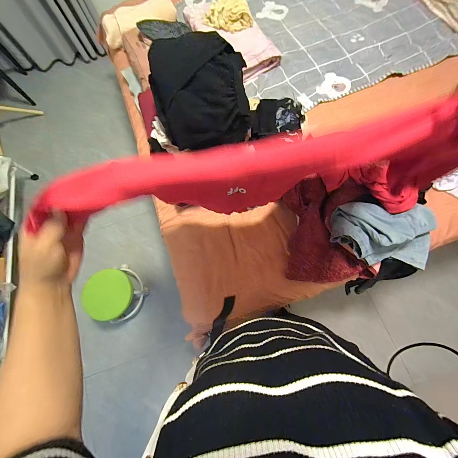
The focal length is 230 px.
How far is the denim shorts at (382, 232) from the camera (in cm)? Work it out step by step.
Endpoints: (330, 219), (436, 228)
Physical size ≈ 35.0 cm
Apparent size = √((436 − 330)² + (228 − 219)²) = 106 px
Depth = focal length × physical size ÷ apparent size = 230 × 35.0 ÷ 106 = 75.9 cm
